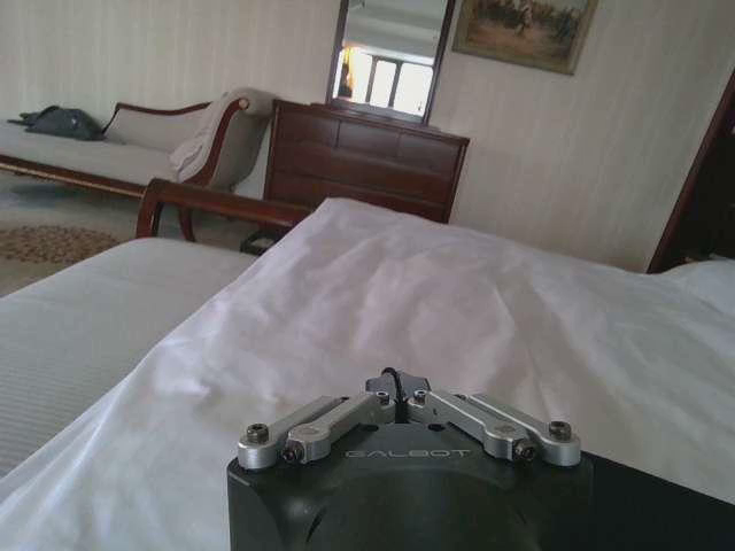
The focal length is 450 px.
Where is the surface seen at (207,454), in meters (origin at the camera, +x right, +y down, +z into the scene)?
(-0.114, 0.122, 0.318)

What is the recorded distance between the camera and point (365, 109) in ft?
9.832

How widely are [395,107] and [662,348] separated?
8.650 feet

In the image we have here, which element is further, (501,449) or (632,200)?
(632,200)

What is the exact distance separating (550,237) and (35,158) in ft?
10.794

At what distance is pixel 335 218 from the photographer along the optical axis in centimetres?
108.0

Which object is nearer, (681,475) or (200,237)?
(681,475)

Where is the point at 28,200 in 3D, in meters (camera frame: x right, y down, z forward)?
(-2.075, -0.495, 2.732)

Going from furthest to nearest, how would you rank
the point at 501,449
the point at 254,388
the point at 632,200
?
the point at 632,200
the point at 254,388
the point at 501,449

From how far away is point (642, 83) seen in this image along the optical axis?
9.504ft

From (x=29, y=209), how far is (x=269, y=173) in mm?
1381

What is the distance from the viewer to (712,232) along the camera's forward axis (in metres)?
2.997

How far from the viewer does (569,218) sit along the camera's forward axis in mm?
3197

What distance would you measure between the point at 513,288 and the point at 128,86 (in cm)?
323.1

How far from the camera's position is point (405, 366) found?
50.5cm

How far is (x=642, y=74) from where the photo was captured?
288.0cm

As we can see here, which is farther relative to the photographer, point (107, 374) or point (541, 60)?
point (541, 60)

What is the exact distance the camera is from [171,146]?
119.14 inches

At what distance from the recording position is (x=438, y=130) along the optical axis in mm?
2789

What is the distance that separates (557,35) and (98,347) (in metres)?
3.131

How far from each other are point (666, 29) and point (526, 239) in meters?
1.525

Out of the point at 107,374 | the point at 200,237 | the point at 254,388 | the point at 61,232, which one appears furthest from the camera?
the point at 200,237

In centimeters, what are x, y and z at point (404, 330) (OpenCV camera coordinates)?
(4.5, 6.2, 58.5)
